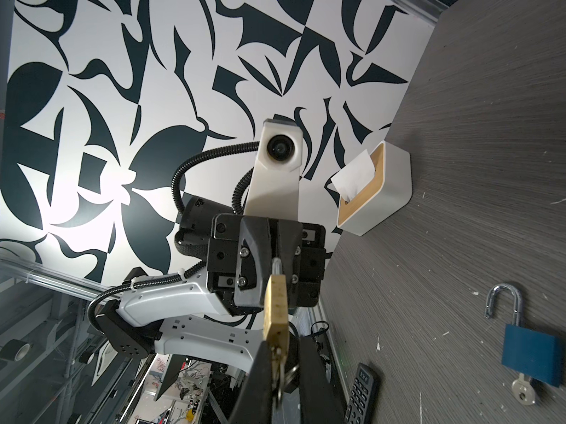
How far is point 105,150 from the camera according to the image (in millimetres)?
651

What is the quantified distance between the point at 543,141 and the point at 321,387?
1.125 ft

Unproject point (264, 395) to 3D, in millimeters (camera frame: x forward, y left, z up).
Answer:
(65, 5, -48)

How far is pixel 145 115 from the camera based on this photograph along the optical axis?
635mm

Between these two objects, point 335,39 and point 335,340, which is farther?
point 335,39

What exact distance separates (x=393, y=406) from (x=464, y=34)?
600 millimetres

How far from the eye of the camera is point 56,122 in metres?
0.63

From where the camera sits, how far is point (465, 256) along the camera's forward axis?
0.29m

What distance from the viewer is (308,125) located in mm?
668

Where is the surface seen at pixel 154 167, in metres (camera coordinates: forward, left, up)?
(0.670, 0.360, 0.117)

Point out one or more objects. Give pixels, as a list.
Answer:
- key (281, 385)

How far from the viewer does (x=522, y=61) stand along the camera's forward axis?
306 millimetres

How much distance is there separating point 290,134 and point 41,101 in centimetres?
78.4

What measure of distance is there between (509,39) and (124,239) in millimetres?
937

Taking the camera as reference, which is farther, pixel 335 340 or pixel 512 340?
pixel 335 340

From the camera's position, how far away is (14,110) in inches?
24.25

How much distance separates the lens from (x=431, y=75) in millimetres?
501
